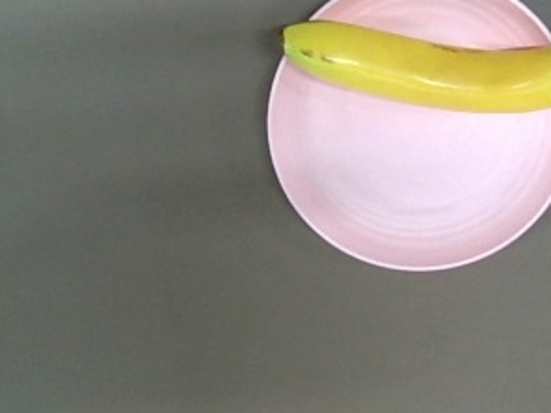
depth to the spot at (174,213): 52.0 centimeters
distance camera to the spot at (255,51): 47.3 centimeters
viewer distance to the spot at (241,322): 54.3 centimeters
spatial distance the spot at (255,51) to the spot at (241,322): 20.0 centimeters
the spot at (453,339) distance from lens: 52.5 centimeters
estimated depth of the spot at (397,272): 51.3 centimeters
